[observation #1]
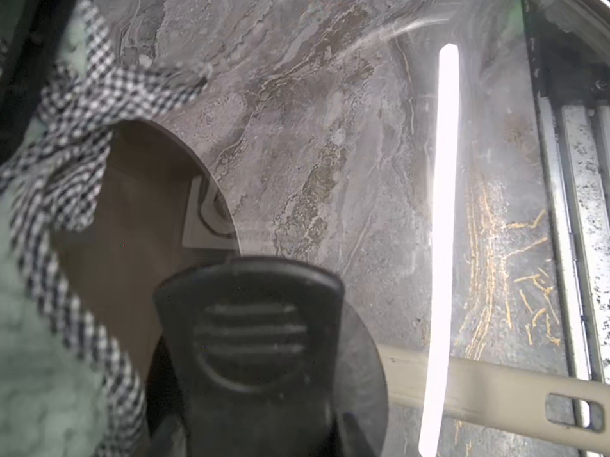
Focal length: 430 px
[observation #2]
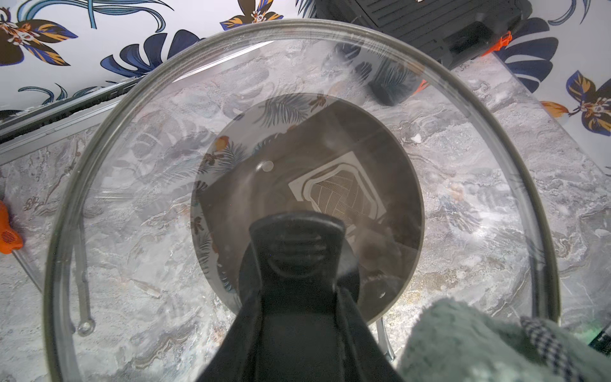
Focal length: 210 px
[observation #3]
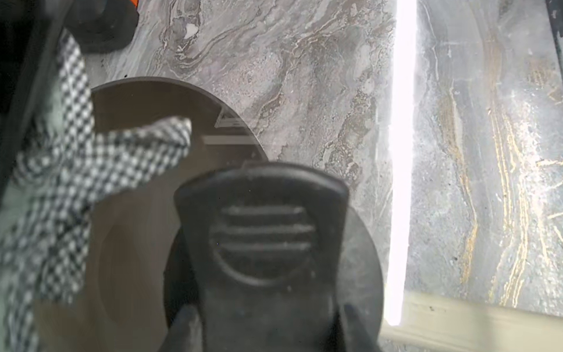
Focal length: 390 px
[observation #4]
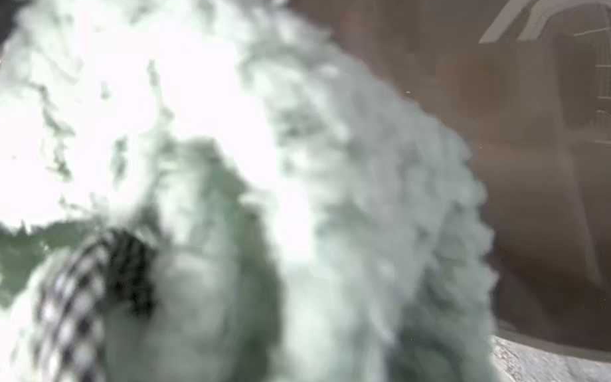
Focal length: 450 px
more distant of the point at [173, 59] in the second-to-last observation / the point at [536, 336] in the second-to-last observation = point at [173, 59] in the second-to-last observation
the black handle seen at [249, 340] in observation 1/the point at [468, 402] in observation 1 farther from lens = point at [468, 402] in observation 1
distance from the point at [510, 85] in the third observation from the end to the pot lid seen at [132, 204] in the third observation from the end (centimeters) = 78.1
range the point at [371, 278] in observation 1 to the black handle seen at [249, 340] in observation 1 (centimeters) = 29.8
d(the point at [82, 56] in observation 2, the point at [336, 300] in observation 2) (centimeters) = 52.1
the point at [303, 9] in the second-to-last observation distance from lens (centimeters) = 43.0
